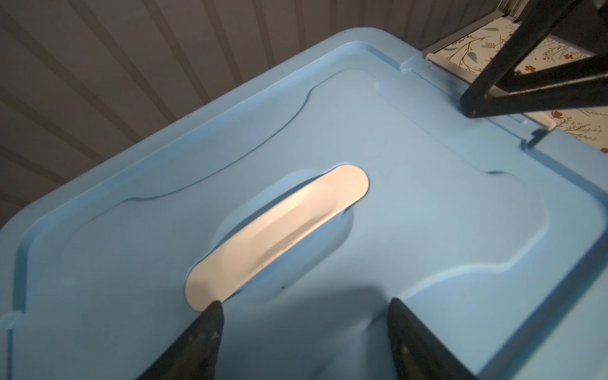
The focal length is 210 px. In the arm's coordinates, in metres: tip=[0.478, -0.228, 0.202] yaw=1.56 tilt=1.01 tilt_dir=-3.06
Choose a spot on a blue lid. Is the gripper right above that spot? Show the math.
Blue lid: at (427, 214)
Spot straight below the gripper: (304, 314)
Offset right in the picture ≈ 0.067 m
Offset up in the picture ≈ 0.042 m
Picture right, in the arm's axes = (cos(yaw), sin(yaw)) = (cos(1.56), sin(1.56)) = (0.011, 1.000)
Picture up, in the arm's axes = (-sin(yaw), cos(yaw)) = (-1.000, 0.011)
Move = offset right · picture right + offset up · picture up = 0.067 · (0.011, 1.000) + 0.042 · (-1.000, 0.011) = (-0.041, 0.067) m
Target = tip + move = (0.478, -0.228) + (-0.041, 0.067) = (0.437, -0.161) m
Length of the move = √((-0.041)² + 0.067²) = 0.079 m
Lined up (within 0.02 m)? 0.079 ≥ 0.02, so no
